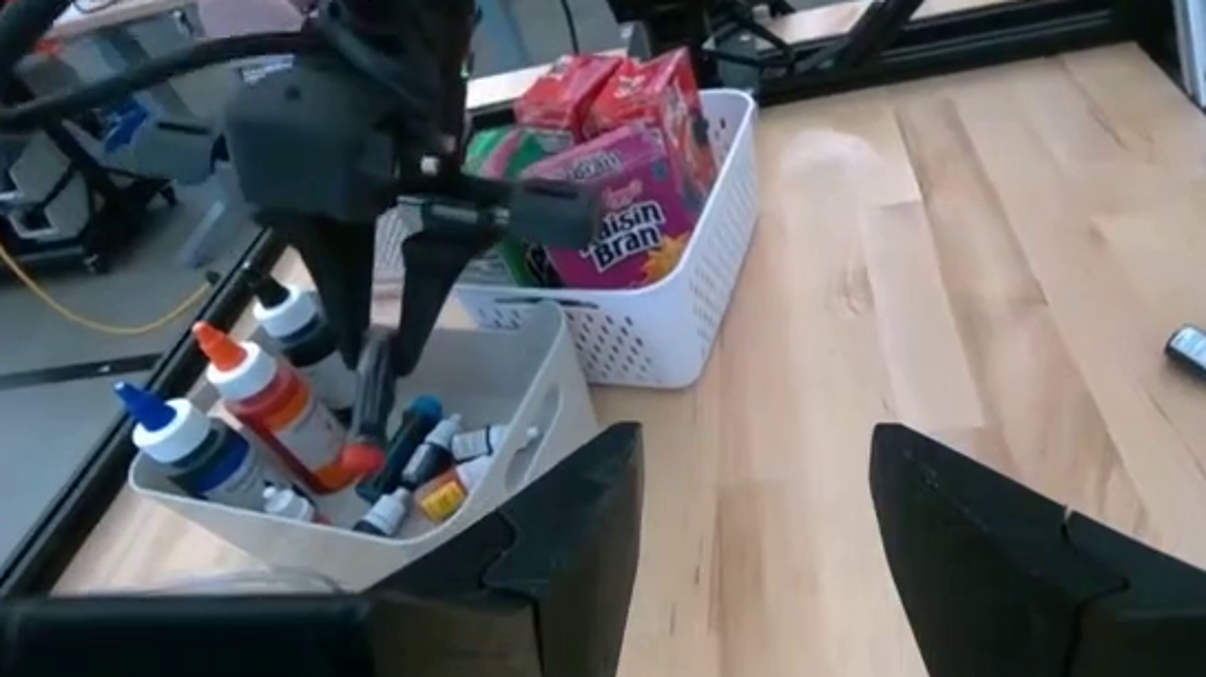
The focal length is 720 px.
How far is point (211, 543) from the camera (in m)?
0.405
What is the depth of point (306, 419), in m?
0.379
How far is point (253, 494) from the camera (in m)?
0.360
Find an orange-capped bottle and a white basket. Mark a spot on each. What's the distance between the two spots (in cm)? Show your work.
Orange-capped bottle: pixel (271, 399), depth ~ 36.1 cm
White basket: pixel (642, 330), depth ~ 37.0 cm
Difference in the image plane ~ 19.2 cm
Depth difference = 37.0 - 36.1 = 0.9 cm
Straight-line distance = sqrt(difference in the image plane**2 + depth difference**2) = sqrt(19.2**2 + 0.9**2) = 19.2 cm
